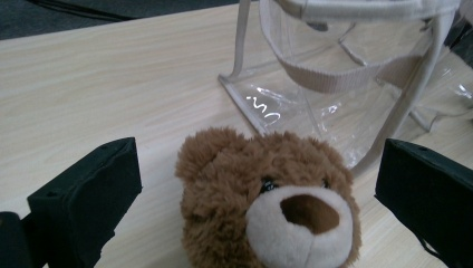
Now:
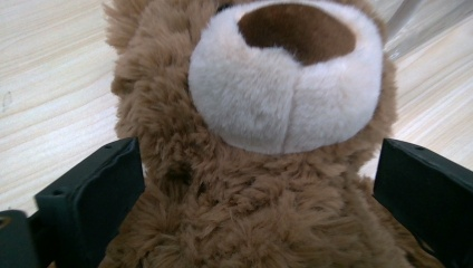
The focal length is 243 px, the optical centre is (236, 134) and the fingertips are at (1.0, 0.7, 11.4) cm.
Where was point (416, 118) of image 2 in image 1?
[372, 227]
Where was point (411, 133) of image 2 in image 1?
[370, 239]
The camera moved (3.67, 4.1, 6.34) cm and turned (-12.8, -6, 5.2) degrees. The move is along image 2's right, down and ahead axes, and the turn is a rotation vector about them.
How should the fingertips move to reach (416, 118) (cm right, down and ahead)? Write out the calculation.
In image 1: (372, 227)
Lens distortion: small
Without the rotation = (372, 227) rotated by (12.8, 6, -5.2) degrees = (405, 159)
Shift in y = 159 − 118 = 41 px
Pixels from centre = 159 − 134 = 25 px
Depth = (focal length × move down − pixels from centre × move ahead) ÷ shift = (243 × 4.1 − 25 × 6.34) ÷ 41 = (996.3 − 158.5) ÷ 41 = 837.8 ÷ 41 = 20.4 cm
Right of the camera ≈ 15.3 cm
Down from the camera ≈ -1.3 cm
Offset = (right, down, depth) − fingertips = (15.3, -1.3, 20.4) − (1.0, 0.7, 11.4) = (14.3, -2.0, 9.0) cm
Between the fingers? no
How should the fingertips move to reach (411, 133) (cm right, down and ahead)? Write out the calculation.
In image 1: (370, 239)
Lens distortion: small
Without the rotation = (370, 239) rotated by (12.8, 6, -5.2) degrees = (402, 171)
Shift in y = 171 − 133 = 38 px
Pixels from centre = 171 − 134 = 37 px
Depth = (focal length × move down − pixels from centre × move ahead) ÷ shift = (243 × 4.1 − 37 × 6.34) ÷ 38 = (996.3 − 234.58) ÷ 38 = 761.72 ÷ 38 = 20.0 cm
Right of the camera = (x − centre x) × depth ÷ focal length = (411 − 236) × 20.0 ÷ 243 = 14.4 cm
Down from the camera = (y − centre y) × depth ÷ focal length = (133 − 134) × 20.0 ÷ 243 = -0.1 cm
Offset = (right, down, depth) − fingertips = (14.4, -0.1, 20.0) − (1.0, 0.7, 11.4) = (13.4, -0.8, 8.6) cm
Between the fingers? no
